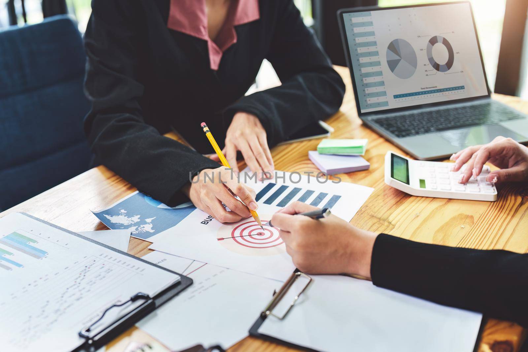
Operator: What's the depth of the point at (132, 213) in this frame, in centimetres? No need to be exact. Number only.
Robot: 87
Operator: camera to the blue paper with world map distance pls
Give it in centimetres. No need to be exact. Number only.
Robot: 86
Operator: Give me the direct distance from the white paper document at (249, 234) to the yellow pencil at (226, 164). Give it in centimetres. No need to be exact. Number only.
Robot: 14
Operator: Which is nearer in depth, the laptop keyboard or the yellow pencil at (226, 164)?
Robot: yellow pencil
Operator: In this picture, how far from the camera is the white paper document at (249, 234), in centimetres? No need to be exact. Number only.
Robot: 80
